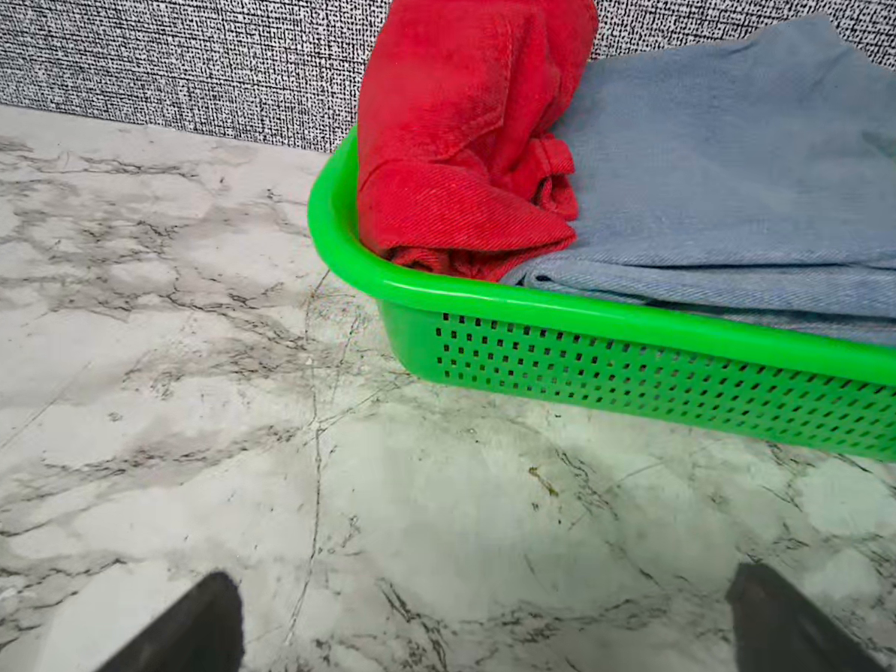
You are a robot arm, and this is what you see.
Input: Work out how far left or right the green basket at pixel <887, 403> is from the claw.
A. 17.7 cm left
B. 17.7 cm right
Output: B
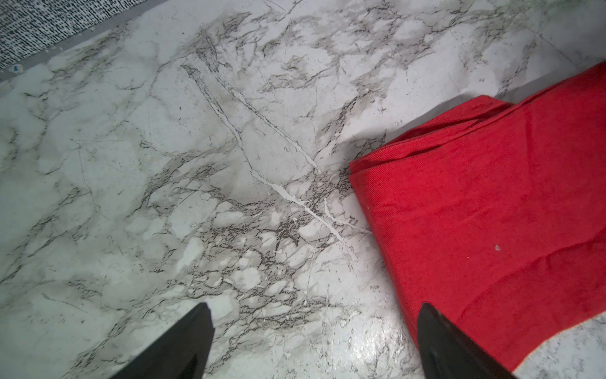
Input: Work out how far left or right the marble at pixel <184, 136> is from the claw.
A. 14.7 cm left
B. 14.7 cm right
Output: A
